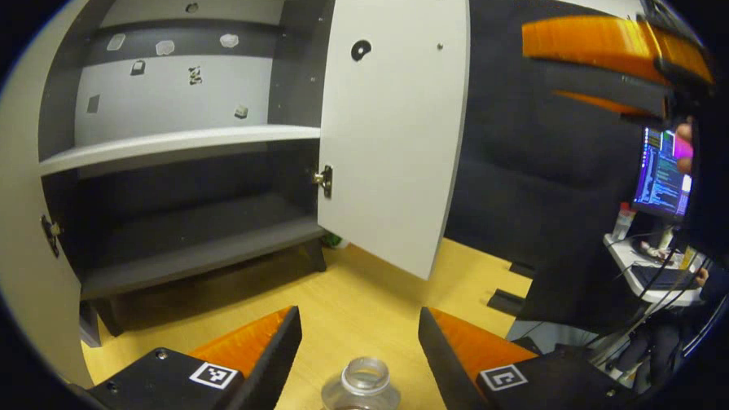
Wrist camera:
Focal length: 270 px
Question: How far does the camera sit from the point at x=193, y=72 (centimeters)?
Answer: approx. 40.7 cm

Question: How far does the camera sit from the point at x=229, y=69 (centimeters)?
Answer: approx. 46.8 cm

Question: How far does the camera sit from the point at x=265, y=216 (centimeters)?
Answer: approx. 49.0 cm

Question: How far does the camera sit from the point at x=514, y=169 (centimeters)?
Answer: approx. 103.5 cm

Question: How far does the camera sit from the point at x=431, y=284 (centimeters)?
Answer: approx. 50.3 cm

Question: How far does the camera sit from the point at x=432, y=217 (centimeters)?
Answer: approx. 30.9 cm

